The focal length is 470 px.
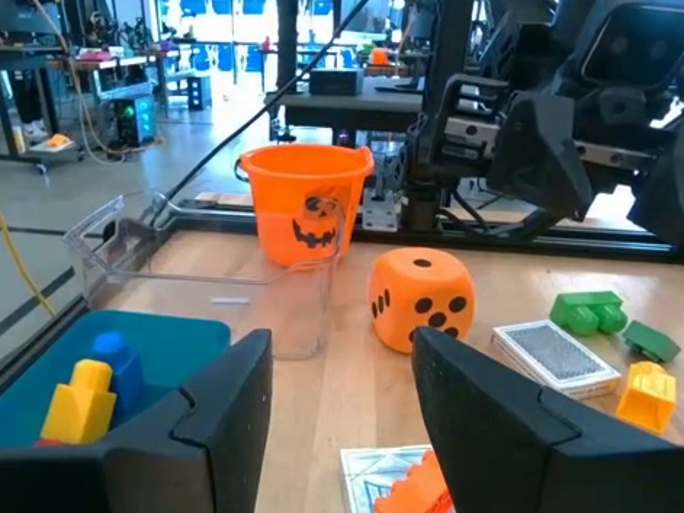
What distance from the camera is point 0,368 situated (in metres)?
0.356

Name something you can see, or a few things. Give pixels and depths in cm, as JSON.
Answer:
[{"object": "orange die", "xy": [421, 298], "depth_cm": 42.8}]

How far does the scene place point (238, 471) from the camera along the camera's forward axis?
0.236ft

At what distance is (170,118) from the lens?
548.2 cm

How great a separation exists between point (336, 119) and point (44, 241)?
2.375 meters

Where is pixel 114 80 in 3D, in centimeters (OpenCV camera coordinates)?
(-237.7, -183.3, 468.5)

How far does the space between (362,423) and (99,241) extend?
1.305ft

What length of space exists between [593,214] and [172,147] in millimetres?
4740

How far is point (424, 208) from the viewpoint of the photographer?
69.0 cm

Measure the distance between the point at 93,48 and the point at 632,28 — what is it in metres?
5.135

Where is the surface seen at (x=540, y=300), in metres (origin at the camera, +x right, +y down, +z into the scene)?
(0.229, 0.051, 0.570)

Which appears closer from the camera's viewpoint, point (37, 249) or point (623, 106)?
point (623, 106)

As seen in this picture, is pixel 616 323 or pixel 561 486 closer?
pixel 561 486

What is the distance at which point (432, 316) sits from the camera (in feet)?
1.430

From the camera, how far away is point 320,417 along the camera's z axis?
373mm

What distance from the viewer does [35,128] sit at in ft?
13.514

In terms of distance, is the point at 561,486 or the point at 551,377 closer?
the point at 561,486

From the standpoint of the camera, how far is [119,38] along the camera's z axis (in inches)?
180.01
